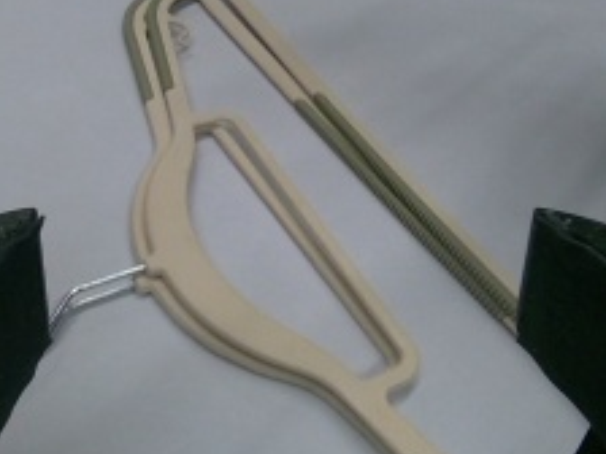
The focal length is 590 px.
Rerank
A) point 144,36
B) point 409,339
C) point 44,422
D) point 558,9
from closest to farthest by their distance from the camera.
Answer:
point 44,422 < point 409,339 < point 144,36 < point 558,9

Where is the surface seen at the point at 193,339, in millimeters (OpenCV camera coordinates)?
(-40, 40, 209)

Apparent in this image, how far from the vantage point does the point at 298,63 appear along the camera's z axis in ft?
1.11

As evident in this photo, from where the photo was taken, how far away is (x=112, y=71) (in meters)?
0.30

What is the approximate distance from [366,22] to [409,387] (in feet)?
0.85

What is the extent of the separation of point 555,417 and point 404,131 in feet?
0.51

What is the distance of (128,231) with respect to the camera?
23.4cm

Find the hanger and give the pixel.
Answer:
[190,206]

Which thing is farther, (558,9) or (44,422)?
(558,9)

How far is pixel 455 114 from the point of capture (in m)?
0.34

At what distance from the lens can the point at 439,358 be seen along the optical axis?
0.23m

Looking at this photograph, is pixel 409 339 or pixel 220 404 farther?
pixel 409 339

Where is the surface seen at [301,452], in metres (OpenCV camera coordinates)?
(-0.001, 0.072, 0.191)

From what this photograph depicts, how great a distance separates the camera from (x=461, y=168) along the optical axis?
0.30 m

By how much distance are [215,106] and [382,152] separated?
0.290 feet

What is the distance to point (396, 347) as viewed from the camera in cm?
22.3

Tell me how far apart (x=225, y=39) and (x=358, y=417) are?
9.29 inches

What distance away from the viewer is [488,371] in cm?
22.8
